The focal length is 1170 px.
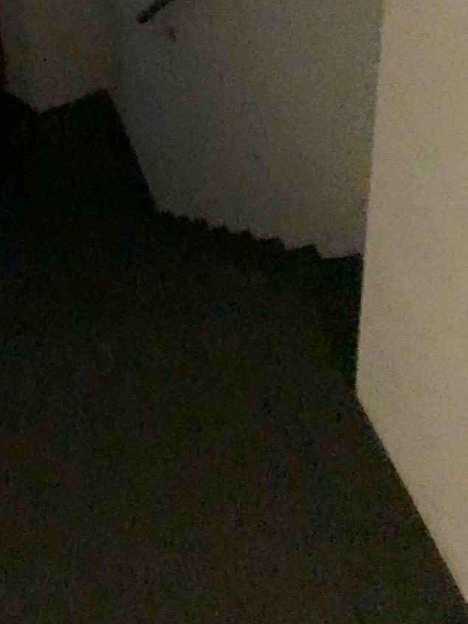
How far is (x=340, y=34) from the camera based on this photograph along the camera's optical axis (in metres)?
2.38

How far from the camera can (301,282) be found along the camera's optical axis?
251 centimetres

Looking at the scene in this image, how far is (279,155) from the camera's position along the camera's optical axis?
298 centimetres

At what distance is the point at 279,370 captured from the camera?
1.99m

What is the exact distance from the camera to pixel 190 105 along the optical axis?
373 cm

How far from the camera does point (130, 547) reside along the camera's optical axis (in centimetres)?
171

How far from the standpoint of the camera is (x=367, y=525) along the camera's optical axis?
1.74 meters

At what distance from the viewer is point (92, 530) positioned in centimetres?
173

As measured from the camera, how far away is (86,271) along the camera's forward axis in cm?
312

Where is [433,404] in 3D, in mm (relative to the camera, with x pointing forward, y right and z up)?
(1602, 263, -120)
